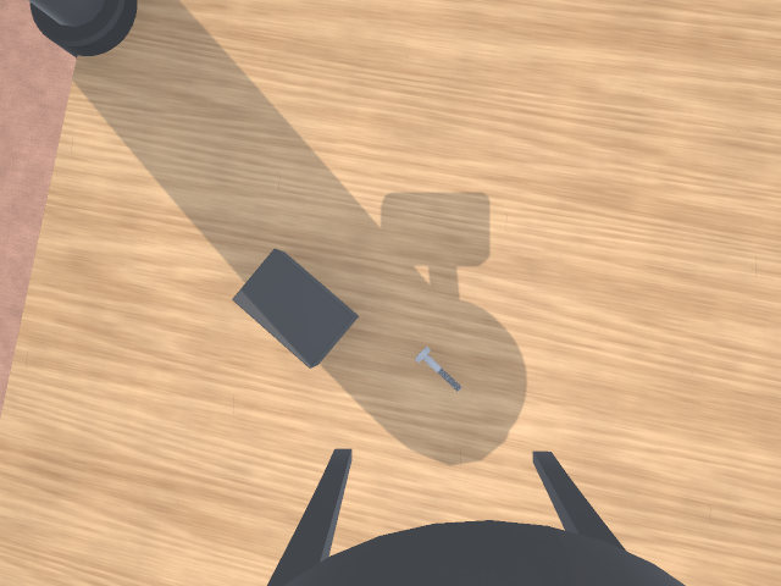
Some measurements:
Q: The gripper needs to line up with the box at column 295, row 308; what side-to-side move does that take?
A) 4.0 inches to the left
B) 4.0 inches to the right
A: A
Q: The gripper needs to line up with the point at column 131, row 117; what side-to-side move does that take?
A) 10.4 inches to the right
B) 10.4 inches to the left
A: B
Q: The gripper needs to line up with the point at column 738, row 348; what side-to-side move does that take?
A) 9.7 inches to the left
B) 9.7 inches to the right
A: B
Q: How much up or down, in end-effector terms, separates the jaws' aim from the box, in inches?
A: 0.4 inches up.
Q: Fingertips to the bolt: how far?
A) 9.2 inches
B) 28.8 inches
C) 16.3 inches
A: A
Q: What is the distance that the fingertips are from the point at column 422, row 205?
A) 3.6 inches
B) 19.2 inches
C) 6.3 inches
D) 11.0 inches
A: D
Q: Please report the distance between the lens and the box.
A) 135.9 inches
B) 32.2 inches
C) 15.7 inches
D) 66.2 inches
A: C
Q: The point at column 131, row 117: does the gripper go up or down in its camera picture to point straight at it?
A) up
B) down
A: A
